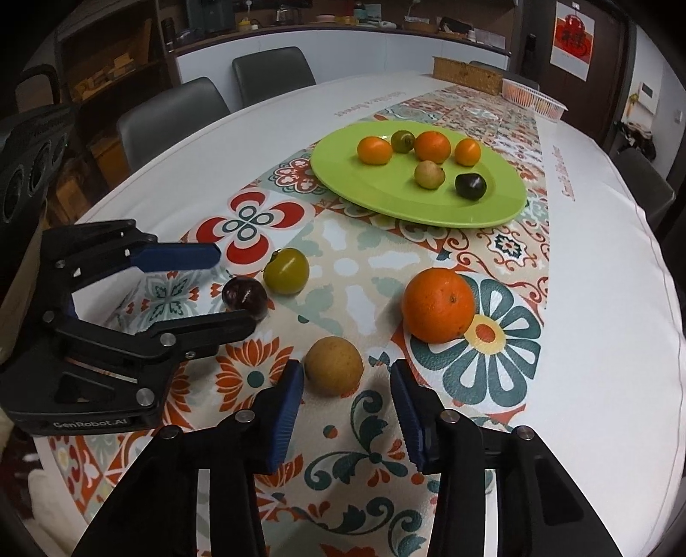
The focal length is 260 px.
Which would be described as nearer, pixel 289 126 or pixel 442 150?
pixel 442 150

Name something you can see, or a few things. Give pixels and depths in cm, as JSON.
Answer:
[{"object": "patterned runner", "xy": [373, 463], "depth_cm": 10.8}, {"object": "matte tan round fruit", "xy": [335, 364], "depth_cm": 11.5}, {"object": "large dimpled orange", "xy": [438, 304], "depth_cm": 12.2}]

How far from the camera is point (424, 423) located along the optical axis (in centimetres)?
7.4

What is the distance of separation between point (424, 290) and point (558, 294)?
0.131m

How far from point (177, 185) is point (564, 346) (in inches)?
16.71

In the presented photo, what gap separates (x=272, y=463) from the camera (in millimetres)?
63

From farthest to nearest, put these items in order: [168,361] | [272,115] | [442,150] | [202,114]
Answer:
[202,114]
[272,115]
[442,150]
[168,361]

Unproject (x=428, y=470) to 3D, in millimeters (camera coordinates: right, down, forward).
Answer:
(24, 52, 63)

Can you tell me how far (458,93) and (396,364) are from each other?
0.802m

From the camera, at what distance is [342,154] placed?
0.808 feet

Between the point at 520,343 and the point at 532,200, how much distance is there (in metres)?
0.191

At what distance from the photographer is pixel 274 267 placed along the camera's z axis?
5.82 inches

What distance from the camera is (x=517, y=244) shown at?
18.8 centimetres

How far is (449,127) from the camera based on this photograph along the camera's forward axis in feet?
1.105

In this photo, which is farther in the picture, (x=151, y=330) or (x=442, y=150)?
(x=442, y=150)

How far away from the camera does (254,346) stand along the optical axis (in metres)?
0.144

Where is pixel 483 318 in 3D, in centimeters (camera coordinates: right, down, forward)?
(8.6, 1.5, 15.0)

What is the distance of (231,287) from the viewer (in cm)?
13.9
